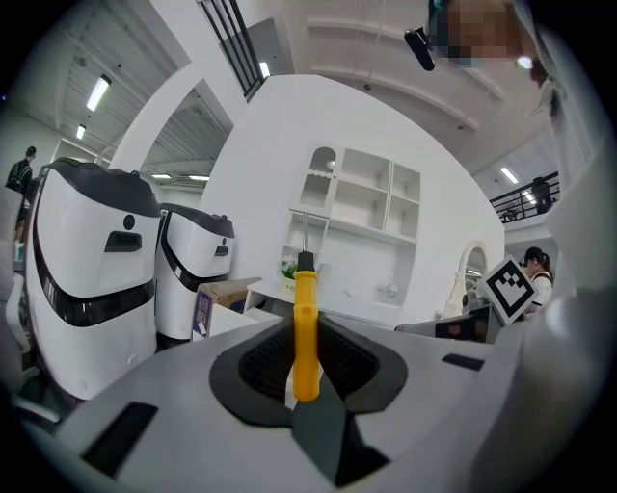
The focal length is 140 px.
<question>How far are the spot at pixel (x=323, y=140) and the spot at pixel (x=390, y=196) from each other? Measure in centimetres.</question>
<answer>About 94.1 centimetres.</answer>
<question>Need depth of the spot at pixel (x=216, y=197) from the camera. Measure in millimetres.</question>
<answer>1390 millimetres, roughly.</answer>
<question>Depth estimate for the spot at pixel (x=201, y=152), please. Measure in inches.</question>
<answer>The depth is 103.4 inches.</answer>
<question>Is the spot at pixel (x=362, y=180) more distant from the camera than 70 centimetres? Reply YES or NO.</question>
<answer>YES.</answer>
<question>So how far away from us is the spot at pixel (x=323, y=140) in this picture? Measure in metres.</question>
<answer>1.331 metres from the camera.</answer>
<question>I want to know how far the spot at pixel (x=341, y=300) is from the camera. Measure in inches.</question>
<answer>32.9 inches or so.</answer>
